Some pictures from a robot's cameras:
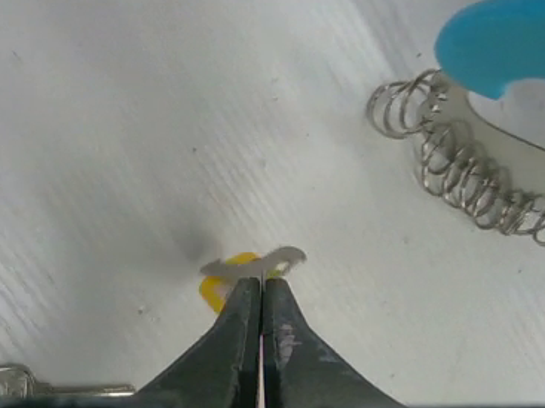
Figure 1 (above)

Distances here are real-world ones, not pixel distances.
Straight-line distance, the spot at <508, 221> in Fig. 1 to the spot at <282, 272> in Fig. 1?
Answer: 10.3 centimeters.
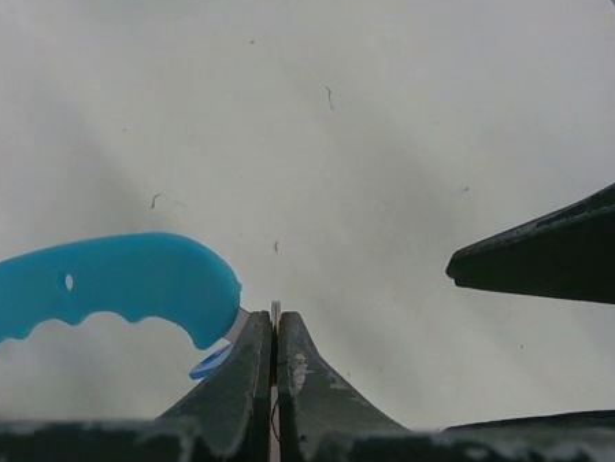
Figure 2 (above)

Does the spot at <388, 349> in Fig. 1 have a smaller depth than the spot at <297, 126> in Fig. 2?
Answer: Yes.
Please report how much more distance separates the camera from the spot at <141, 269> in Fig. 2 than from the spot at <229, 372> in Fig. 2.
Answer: 5.5 centimeters.
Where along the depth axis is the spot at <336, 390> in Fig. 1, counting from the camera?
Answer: 7.9 centimeters.
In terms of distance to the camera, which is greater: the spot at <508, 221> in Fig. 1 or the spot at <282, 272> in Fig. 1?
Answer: The spot at <508, 221> in Fig. 1.
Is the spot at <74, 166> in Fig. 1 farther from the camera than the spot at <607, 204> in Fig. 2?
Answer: Yes.
